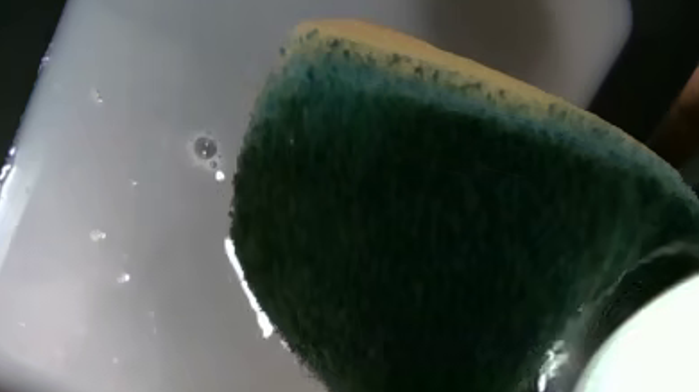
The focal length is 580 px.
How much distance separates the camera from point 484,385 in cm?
6.8

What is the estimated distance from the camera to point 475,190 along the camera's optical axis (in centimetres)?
6.7

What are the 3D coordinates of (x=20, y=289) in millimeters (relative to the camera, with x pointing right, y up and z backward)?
(-124, -35, -234)

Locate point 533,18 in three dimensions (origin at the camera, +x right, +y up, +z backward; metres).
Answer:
(0.063, 0.060, -0.192)

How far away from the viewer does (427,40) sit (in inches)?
7.77

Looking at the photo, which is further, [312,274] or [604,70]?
[604,70]

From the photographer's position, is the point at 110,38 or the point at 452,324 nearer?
the point at 452,324

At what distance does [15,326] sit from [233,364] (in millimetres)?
84

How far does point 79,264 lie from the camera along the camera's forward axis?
9.05 inches

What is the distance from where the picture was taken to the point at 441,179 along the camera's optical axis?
0.07 m

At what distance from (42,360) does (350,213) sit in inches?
8.67

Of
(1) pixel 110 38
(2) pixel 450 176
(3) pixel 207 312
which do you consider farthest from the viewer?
(3) pixel 207 312

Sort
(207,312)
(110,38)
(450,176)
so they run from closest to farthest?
(450,176)
(110,38)
(207,312)

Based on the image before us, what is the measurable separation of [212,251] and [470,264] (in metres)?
0.17

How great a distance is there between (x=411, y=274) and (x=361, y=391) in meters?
0.02

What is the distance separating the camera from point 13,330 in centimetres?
23.9

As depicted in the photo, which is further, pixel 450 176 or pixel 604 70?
pixel 604 70

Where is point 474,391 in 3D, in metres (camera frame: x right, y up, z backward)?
(0.015, -0.023, -0.068)

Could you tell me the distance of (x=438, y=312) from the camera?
0.07 metres

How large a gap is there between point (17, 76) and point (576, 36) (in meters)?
0.18

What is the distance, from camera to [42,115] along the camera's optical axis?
21.5 cm

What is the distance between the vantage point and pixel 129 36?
0.676 ft

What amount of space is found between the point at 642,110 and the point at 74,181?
0.20 meters
